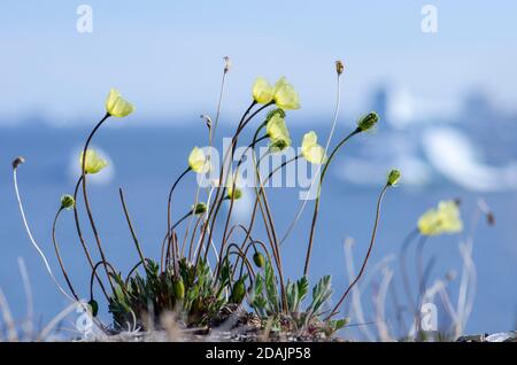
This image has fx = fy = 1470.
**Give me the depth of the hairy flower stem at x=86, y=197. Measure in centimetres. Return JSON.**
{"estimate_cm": 97.5}

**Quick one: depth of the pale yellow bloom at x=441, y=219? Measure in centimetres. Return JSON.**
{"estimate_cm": 90.6}

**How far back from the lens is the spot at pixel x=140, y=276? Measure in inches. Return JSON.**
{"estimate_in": 40.1}

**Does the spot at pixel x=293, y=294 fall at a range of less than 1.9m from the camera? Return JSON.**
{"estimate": true}

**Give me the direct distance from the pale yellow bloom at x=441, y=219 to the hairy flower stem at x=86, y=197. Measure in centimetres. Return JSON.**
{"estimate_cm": 23.8}

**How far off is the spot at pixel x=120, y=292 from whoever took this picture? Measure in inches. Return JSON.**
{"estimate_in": 40.1}

